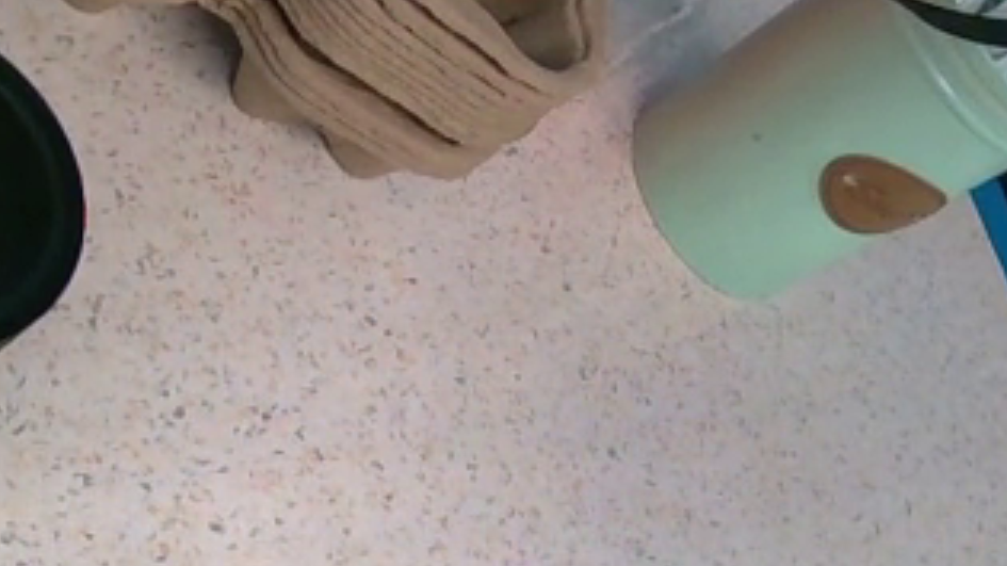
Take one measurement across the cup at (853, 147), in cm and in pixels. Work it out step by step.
Real size ~ 10.0 cm
Opposite edges: (781, 13), (897, 230)
Apparent size = sqrt((897 - 781)**2 + (230 - 13)**2) = 246 px
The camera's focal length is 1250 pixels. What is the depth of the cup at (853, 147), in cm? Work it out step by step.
Distance = focal length * real size / apparent size = 1250 * 10.0 / 246 = 50.8 cm
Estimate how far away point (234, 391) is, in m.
0.38
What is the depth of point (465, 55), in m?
0.36
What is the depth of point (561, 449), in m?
0.45
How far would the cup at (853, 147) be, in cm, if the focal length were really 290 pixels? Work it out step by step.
Distance = focal length * real size / apparent size = 290 * 10.0 / 246 = 11.8 cm
